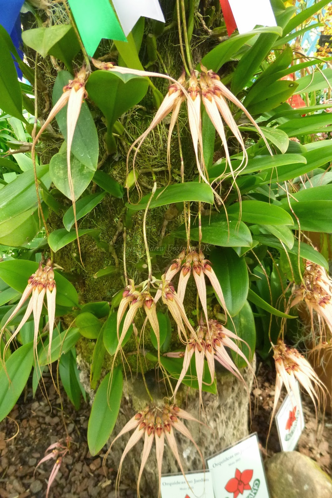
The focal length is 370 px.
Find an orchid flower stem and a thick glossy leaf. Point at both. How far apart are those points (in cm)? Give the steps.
Orchid flower stem: at (33, 137), depth ≈ 42.8 cm
Thick glossy leaf: at (82, 129), depth ≈ 44.3 cm
Difference in the image plane ≈ 5.5 cm
Depth difference = 44.3 - 42.8 = 1.5 cm
Distance = sqrt(difference in the image plane^2 + depth difference^2) = sqrt(5.5^2 + 1.5^2) = 5.7 cm
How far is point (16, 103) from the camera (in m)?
0.528
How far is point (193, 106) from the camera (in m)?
0.364
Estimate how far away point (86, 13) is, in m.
0.364
